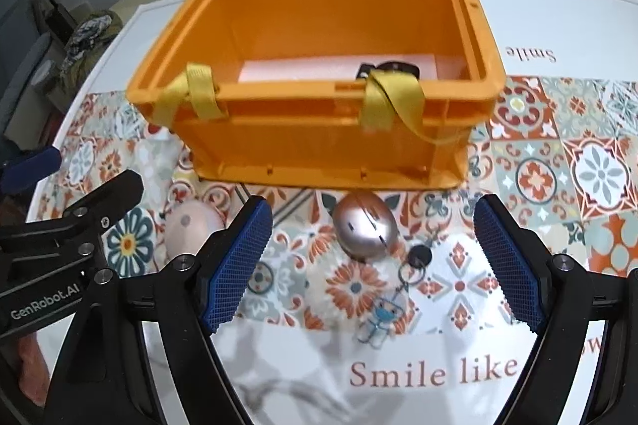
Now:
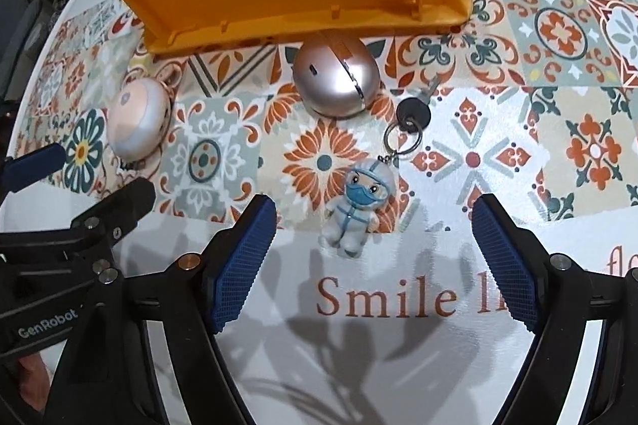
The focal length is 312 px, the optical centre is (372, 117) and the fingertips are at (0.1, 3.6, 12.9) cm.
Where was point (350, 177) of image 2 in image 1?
[378, 303]
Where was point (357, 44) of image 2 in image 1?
[382, 205]
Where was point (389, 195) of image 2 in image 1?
[402, 312]
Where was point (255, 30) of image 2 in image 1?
[298, 179]
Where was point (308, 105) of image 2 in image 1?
[344, 247]
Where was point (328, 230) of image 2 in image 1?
[360, 334]
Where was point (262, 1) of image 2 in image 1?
[305, 159]
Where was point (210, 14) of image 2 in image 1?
[256, 156]
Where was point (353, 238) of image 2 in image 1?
[378, 339]
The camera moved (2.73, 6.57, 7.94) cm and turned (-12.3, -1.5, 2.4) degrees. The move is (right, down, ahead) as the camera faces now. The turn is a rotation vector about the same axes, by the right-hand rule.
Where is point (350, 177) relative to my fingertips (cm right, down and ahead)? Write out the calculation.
Same point in image 1: (378, 303)
Lens distortion: too large to triangulate
Estimated depth ≈ 16.4 cm
Right of the camera = (x - centre x) * depth / focal length = (350 - 372) * 16.4 / 312 = -1.2 cm
Down from the camera = (y - centre y) * depth / focal length = (177 - 117) * 16.4 / 312 = 3.2 cm
From the fingertips = (right, down, depth) - fingertips = (-1.2, 3.2, 16.4) - (0.1, 3.6, 12.9) = (-1.3, -0.4, 3.5) cm
If I closed now, would that point be between the fingertips? no
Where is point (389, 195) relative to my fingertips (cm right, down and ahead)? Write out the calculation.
Same point in image 1: (402, 312)
Lens distortion: too large to triangulate
Estimated depth ≈ 16.4 cm
Right of the camera = (x - centre x) * depth / focal length = (389 - 372) * 16.4 / 312 = 0.9 cm
Down from the camera = (y - centre y) * depth / focal length = (195 - 117) * 16.4 / 312 = 4.1 cm
From the fingertips = (right, down, depth) - fingertips = (0.9, 4.1, 16.4) - (0.1, 3.6, 12.9) = (0.8, 0.5, 3.5) cm
If I closed now, would that point be between the fingertips? no
